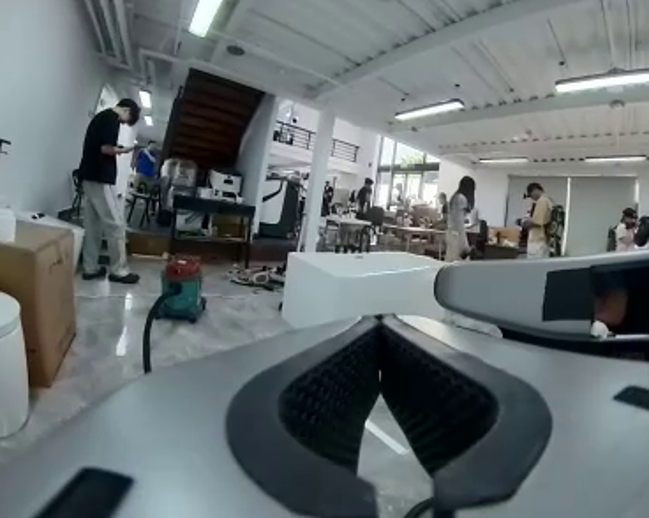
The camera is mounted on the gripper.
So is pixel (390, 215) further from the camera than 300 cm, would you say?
yes
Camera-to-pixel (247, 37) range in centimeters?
254 cm
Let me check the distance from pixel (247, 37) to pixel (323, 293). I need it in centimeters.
310 cm
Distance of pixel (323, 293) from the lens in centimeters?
193 cm
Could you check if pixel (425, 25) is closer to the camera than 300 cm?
yes
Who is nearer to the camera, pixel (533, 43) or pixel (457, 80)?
pixel (533, 43)
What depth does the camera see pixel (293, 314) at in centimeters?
228 cm
